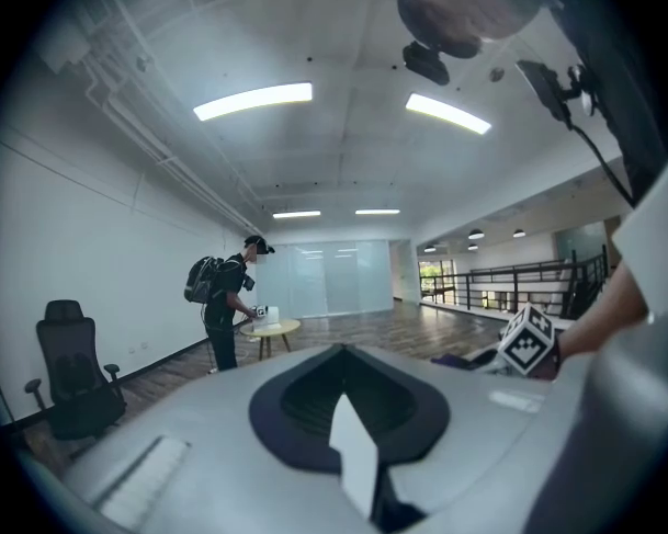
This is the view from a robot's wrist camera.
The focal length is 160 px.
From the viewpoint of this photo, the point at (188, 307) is 2.14 m away.
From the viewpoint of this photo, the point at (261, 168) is 2.96 m away.
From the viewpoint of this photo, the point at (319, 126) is 2.15 m away.
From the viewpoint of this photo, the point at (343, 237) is 4.67 m away.
